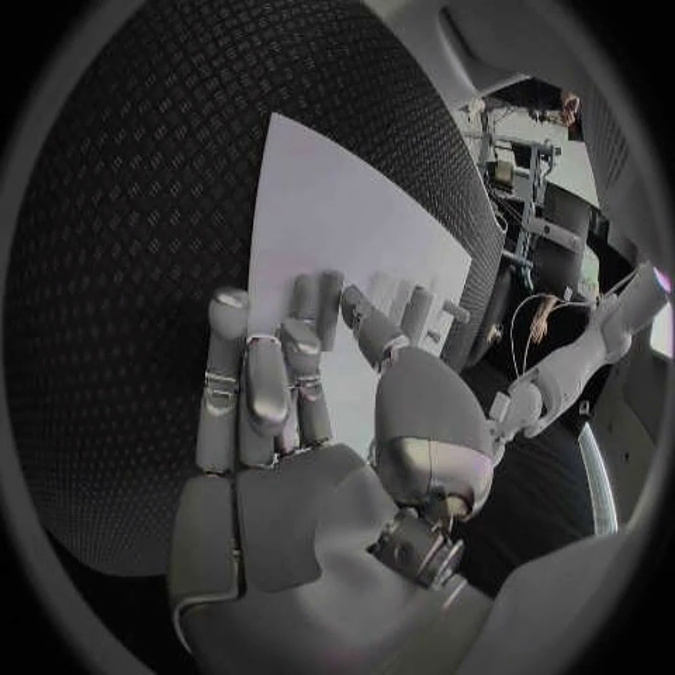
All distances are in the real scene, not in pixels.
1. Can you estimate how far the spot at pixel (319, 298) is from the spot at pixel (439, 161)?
7.8 inches
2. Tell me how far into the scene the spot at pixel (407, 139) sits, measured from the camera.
5.2 inches
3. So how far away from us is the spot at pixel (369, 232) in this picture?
5.7 inches
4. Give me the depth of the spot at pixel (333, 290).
5.4 inches
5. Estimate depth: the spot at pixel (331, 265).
5.4 inches
